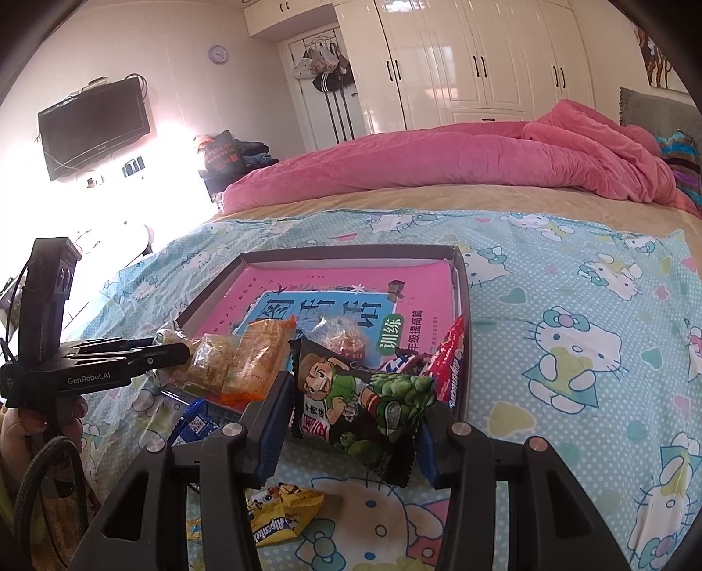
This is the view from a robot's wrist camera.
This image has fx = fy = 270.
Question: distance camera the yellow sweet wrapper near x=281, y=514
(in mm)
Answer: 128 mm

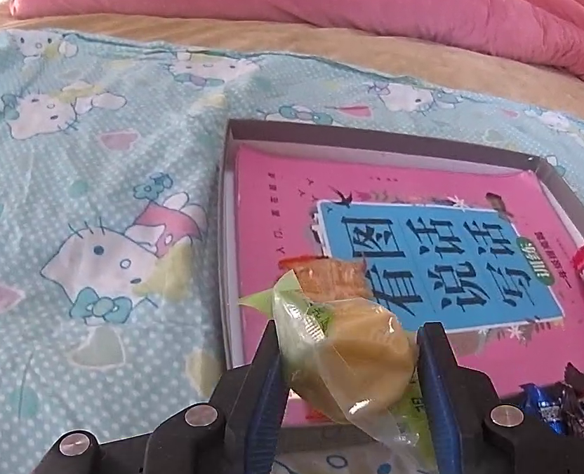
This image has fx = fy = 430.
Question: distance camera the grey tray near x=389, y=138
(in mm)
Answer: 346 mm

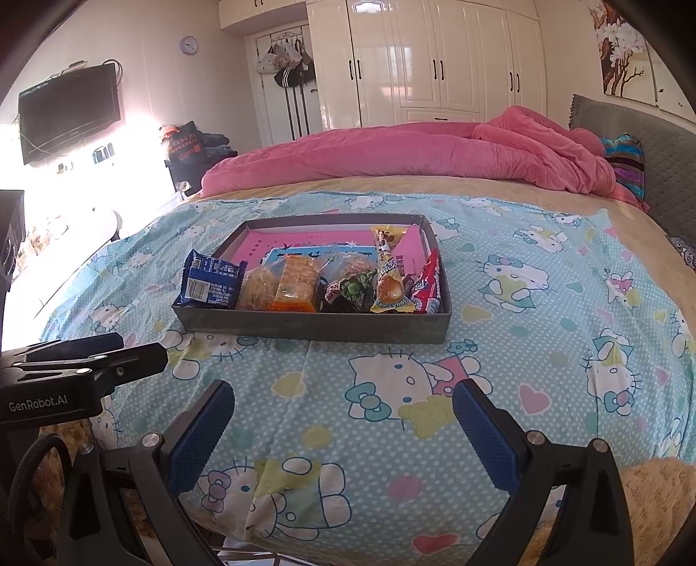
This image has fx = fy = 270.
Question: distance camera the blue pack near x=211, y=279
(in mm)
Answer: 257 mm

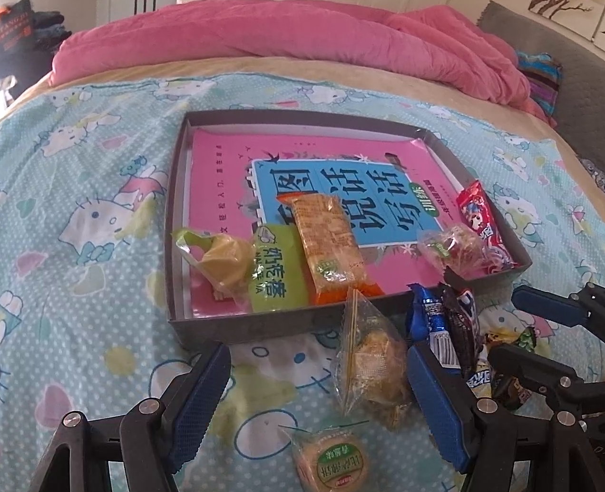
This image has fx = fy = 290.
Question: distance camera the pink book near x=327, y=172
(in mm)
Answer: 282 mm

